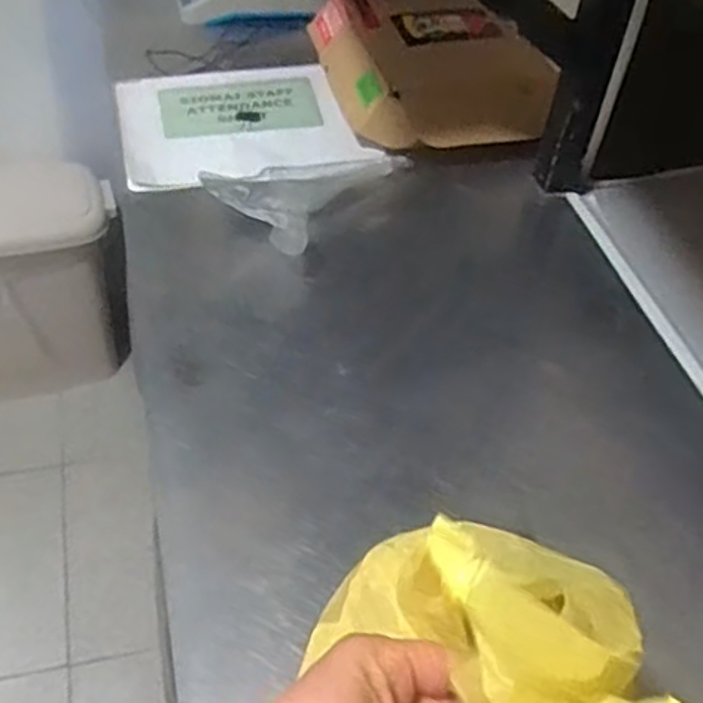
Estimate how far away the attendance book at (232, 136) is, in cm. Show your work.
Endpoints: (127, 187), (383, 151)
True size ≈ 30.6 cm
Size in pixels = √((383 − 127)² + (187 − 151)²) = 259 px
Focal length ≈ 850 px
Depth = focal length × true size ÷ size in pixels = 850 × 30.6 ÷ 259 = 100.4 cm
